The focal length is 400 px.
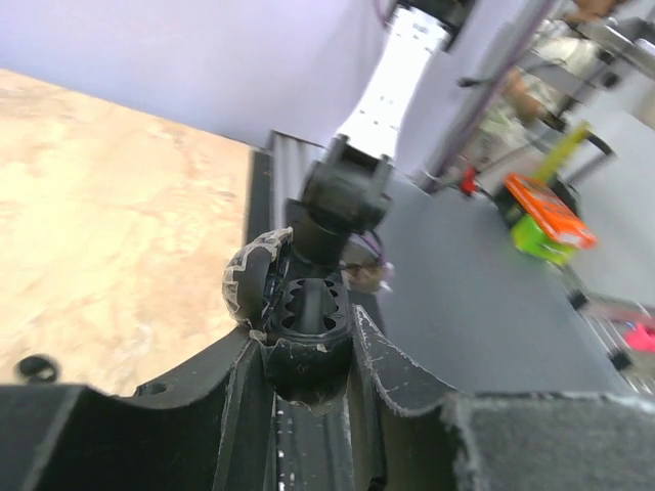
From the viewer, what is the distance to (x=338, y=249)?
1.484 ft

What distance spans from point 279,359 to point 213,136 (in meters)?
0.583

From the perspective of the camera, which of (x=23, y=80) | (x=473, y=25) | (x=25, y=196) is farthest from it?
(x=473, y=25)

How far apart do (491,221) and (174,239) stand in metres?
0.599

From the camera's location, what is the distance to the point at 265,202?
55.2cm

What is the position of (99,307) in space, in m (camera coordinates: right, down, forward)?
(-0.202, 0.051, 0.342)

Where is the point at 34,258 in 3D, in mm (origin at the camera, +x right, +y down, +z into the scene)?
(-266, 9, 350)

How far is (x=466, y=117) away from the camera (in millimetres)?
680

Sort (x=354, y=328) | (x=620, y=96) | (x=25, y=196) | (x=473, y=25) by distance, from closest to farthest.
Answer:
(x=354, y=328) < (x=25, y=196) < (x=473, y=25) < (x=620, y=96)

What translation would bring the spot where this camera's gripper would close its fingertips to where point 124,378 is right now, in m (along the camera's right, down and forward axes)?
(-0.155, 0.077, 0.159)

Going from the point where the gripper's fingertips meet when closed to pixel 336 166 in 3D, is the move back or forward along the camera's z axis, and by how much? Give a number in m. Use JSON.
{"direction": "forward", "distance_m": 0.242}

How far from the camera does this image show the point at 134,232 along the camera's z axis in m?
0.417

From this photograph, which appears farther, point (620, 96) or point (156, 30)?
point (620, 96)

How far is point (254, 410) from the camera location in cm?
9.1

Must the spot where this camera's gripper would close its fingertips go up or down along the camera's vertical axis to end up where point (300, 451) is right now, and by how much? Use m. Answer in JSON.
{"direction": "down", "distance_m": 0.139}

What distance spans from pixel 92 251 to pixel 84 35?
1.199 feet

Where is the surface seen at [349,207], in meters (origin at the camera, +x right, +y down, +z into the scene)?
(0.015, -0.040, 0.387)

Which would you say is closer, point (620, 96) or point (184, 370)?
point (184, 370)

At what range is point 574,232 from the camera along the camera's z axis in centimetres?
69.1

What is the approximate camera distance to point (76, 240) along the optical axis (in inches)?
14.99

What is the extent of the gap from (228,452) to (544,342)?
59.0 centimetres

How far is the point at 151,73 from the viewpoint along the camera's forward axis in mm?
595

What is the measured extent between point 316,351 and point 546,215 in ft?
2.358

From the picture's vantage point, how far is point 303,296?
11.9cm

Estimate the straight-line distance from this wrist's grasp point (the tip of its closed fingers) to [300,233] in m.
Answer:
0.316

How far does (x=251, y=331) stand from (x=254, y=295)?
11 mm
